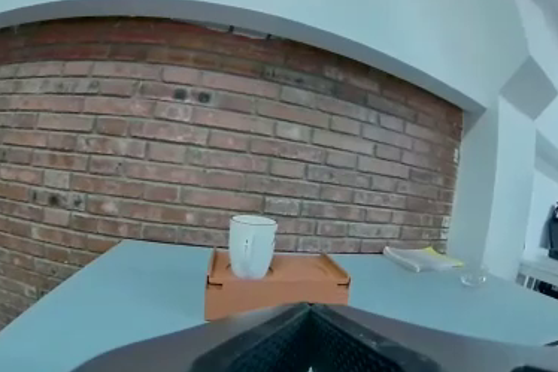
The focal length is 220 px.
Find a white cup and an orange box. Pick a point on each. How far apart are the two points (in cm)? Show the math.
White cup: pixel (254, 244), depth ≈ 32.5 cm
Orange box: pixel (279, 283), depth ≈ 33.9 cm
Offset across the image ≈ 7.4 cm
Depth offset = 33.9 - 32.5 = 1.4 cm
Total distance = √(offset across the image² + depth offset²) = √(7.4² + 1.4²) = 7.5 cm
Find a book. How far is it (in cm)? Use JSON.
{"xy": [425, 257], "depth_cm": 75.3}
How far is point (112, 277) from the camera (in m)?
0.355
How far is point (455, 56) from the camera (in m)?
0.680
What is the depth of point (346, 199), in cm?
75.2
